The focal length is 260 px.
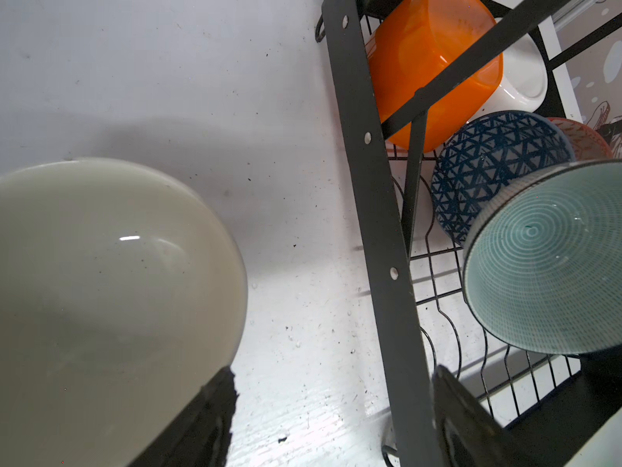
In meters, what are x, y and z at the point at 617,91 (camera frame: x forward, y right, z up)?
(0.446, 0.582, 0.252)

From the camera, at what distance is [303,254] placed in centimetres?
22.1

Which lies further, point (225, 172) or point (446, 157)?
point (446, 157)

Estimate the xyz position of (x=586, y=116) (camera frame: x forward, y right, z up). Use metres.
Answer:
(0.490, 0.568, 0.225)

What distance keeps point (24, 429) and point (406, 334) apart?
0.189 metres

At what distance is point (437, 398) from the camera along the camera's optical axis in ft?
0.279

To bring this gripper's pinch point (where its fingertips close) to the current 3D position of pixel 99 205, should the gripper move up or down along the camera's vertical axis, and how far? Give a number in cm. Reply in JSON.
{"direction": "up", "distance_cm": 6.2}

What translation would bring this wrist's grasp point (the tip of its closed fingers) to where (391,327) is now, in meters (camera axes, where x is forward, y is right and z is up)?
(0.094, 0.053, -0.015)

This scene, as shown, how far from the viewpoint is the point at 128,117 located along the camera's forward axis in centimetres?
19.6

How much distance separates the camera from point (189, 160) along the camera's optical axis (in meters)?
0.204

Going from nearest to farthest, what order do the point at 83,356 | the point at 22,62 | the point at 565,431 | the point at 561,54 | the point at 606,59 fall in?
1. the point at 83,356
2. the point at 22,62
3. the point at 565,431
4. the point at 561,54
5. the point at 606,59

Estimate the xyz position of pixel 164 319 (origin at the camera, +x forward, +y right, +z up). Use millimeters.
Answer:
(172, -91, -50)

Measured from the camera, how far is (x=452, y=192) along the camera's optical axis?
0.892 feet

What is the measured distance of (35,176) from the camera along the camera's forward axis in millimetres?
110

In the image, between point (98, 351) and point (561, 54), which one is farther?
point (561, 54)

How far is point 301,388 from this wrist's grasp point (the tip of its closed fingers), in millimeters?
126

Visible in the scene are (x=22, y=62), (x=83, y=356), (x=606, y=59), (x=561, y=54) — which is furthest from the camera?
(x=606, y=59)

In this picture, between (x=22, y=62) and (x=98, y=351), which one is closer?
(x=98, y=351)

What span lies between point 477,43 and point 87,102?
241mm

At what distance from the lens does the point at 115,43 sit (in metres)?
0.201

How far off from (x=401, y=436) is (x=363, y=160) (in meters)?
0.192

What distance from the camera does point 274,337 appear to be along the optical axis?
203mm

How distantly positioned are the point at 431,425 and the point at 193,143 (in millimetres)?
245

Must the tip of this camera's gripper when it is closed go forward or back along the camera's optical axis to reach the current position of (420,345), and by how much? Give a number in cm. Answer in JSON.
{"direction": "forward", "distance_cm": 7.0}

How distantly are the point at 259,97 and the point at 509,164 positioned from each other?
24.5 cm

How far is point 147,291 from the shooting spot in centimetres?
17.0

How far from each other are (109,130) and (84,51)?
0.056m
